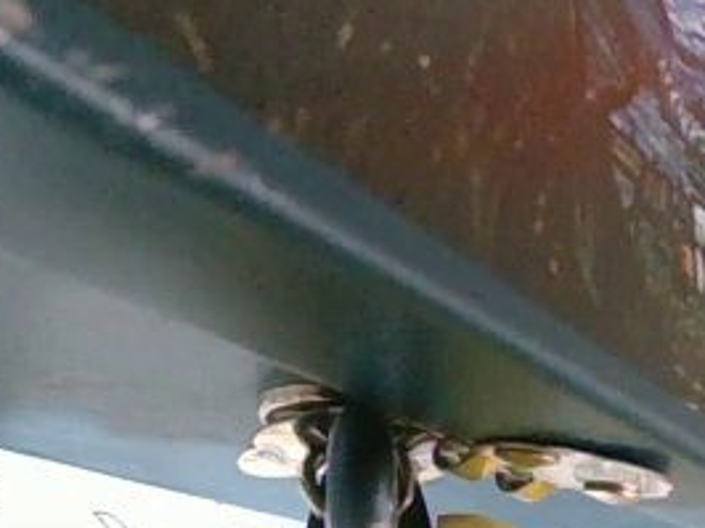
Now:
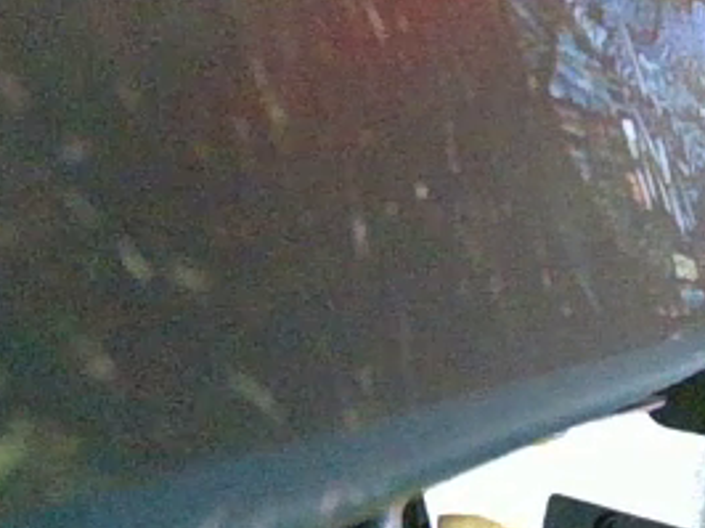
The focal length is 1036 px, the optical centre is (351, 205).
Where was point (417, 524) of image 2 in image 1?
on the gripper
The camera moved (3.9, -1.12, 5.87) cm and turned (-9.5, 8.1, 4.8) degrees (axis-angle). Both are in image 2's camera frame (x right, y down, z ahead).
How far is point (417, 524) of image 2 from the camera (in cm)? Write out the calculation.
Same point in image 1: it moves with the camera, so can't triangulate
Depth: about 8.5 cm
